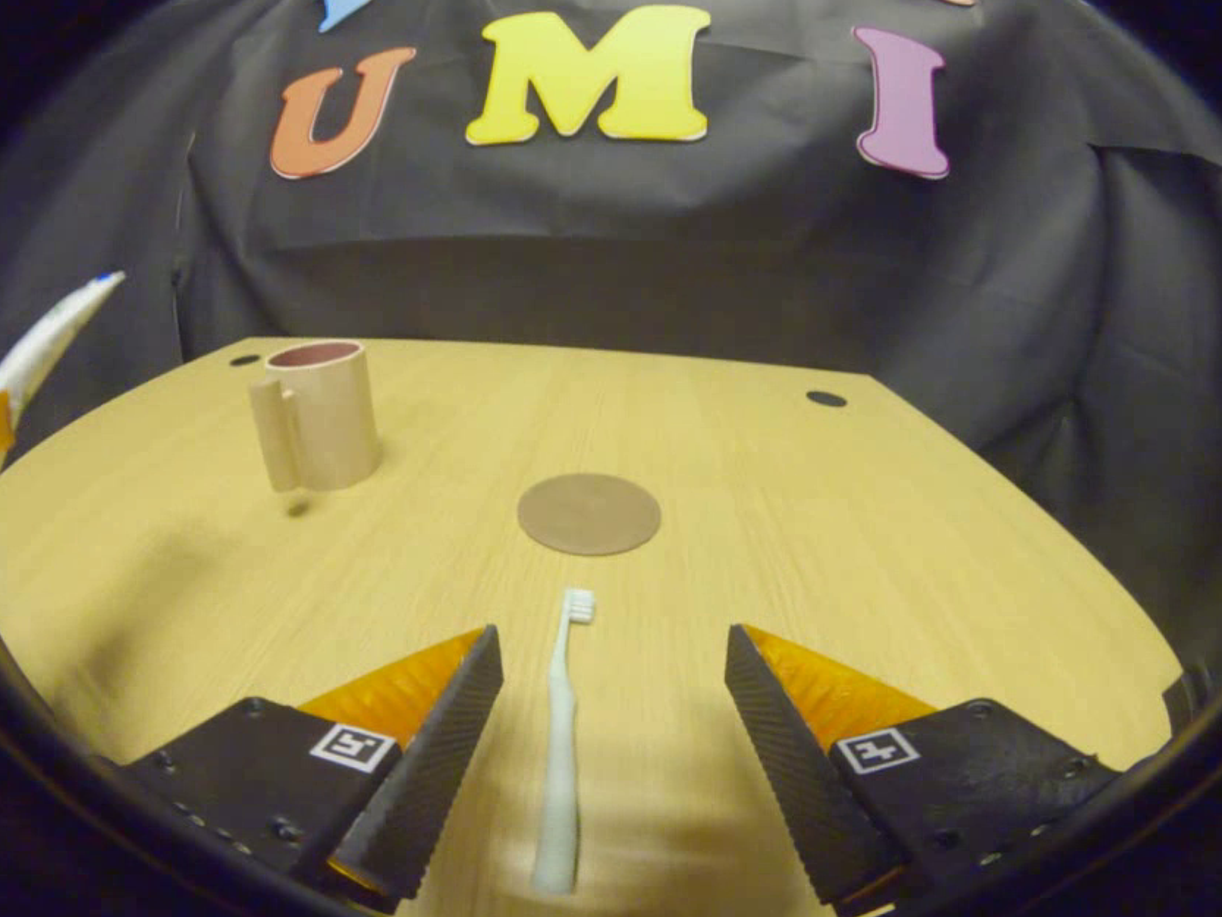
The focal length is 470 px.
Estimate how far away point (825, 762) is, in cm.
6.4
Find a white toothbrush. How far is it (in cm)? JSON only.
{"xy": [561, 740], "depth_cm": 14.1}
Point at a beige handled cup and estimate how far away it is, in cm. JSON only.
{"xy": [319, 414], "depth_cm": 27.0}
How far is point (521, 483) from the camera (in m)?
0.334
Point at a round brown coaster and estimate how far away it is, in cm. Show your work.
Position in the image: (588, 514)
Endpoints: (517, 514), (660, 514)
Apparent size = 660 − 517 = 143 px
Actual size ≈ 9.5 cm
Distance = focal length × actual size / apparent size = 470 × 9.5 / 143 = 31.2 cm
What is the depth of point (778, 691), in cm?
9.8
